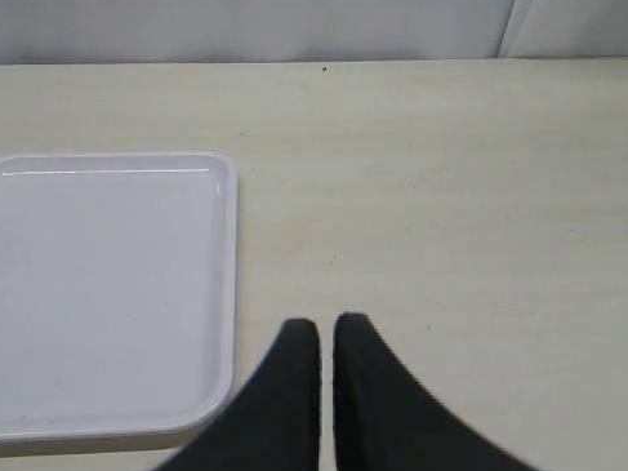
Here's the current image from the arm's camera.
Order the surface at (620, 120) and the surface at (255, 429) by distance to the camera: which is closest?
the surface at (255, 429)
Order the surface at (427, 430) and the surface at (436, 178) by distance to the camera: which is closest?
the surface at (427, 430)
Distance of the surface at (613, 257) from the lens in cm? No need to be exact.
44 centimeters
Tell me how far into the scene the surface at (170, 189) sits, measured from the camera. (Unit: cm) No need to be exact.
48 centimeters
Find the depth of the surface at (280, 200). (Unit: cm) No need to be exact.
48 centimeters
